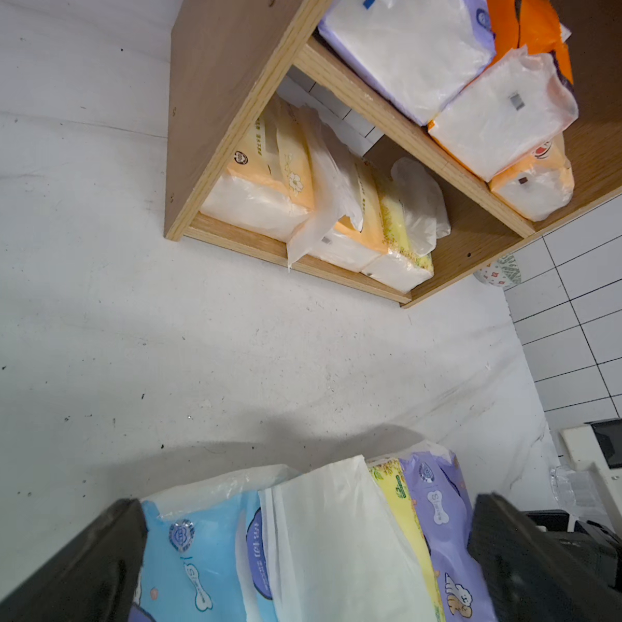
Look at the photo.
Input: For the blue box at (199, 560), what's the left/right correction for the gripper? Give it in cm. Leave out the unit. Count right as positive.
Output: -4.8
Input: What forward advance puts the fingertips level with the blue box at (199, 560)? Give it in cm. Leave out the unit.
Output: 4.2
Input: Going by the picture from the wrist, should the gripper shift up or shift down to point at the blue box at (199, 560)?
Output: down
